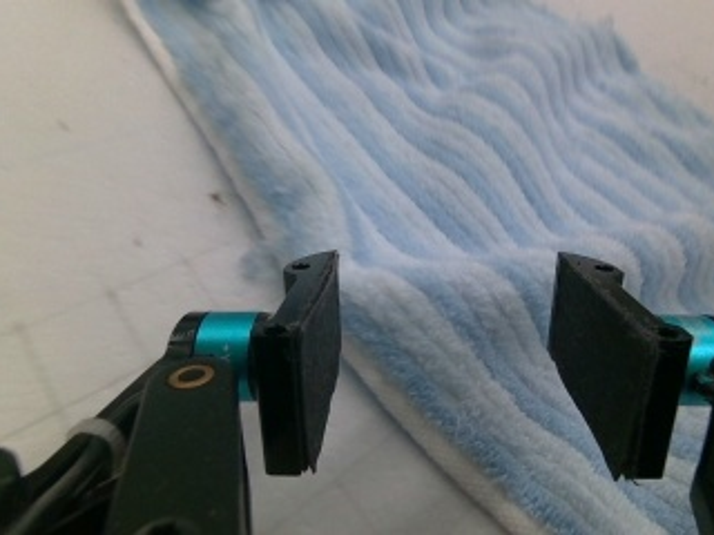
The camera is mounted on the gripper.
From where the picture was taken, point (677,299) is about 6 inches away.
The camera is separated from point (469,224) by 6 inches.
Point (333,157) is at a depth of 7 inches.
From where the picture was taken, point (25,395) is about 4 inches away.
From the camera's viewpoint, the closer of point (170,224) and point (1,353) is point (1,353).
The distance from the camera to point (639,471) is 3 inches.
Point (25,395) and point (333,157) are 4 inches apart.
